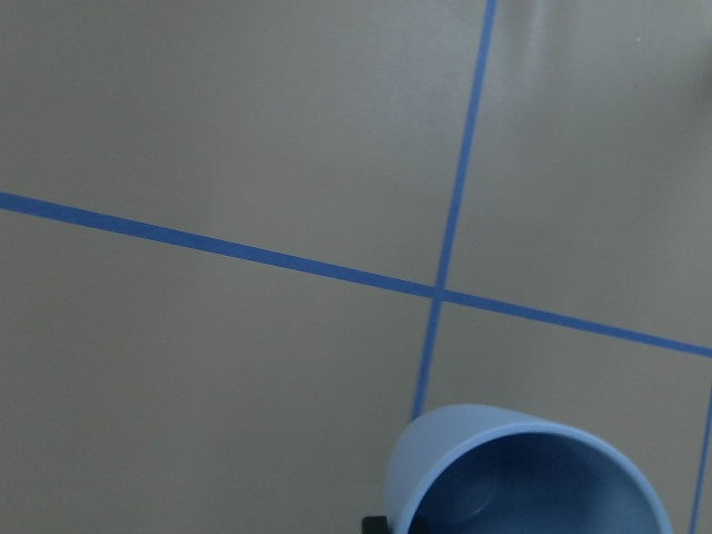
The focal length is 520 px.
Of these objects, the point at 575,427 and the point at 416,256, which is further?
the point at 575,427

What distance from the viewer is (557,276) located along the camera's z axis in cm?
49.3

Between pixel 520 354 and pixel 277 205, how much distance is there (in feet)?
0.857

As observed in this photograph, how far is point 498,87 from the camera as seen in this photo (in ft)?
1.511

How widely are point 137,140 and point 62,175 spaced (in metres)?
0.050

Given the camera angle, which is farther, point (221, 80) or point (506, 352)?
point (506, 352)

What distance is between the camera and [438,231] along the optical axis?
43.7 cm

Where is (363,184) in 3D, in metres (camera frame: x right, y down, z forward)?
(0.005, -0.068, 0.407)

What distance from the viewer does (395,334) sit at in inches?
16.57

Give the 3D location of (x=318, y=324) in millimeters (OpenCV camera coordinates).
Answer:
(-29, 41, 393)

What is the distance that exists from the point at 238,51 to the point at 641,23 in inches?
16.97

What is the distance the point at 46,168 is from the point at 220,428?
0.668ft

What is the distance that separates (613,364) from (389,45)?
0.379m

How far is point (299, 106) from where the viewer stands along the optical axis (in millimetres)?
384

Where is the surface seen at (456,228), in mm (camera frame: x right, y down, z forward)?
(86, -36, 444)

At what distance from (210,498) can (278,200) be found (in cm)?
21.6

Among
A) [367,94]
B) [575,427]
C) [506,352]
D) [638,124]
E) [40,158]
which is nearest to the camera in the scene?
[40,158]

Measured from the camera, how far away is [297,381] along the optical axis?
1.268ft

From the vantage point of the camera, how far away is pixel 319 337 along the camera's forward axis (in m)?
0.394

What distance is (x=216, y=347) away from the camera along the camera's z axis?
1.186 feet

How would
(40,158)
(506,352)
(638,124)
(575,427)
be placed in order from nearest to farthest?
(40,158) → (506,352) → (575,427) → (638,124)

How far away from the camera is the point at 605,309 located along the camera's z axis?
52.0 centimetres

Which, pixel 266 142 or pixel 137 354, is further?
pixel 266 142
